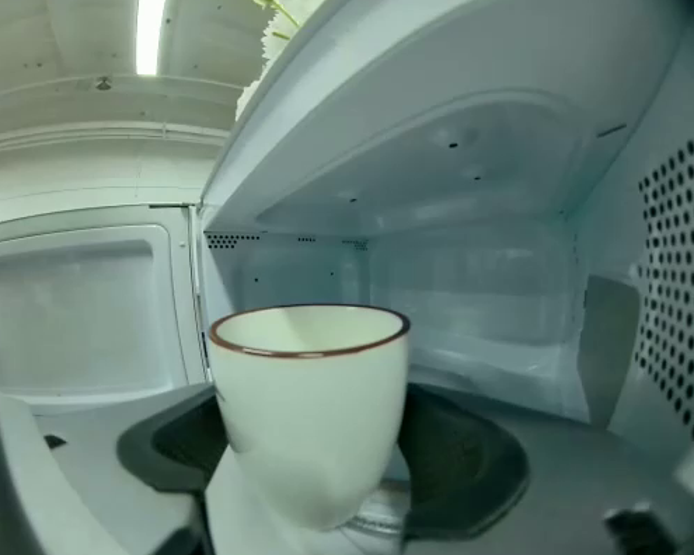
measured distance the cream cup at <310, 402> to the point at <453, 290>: 11.2 in
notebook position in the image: not visible
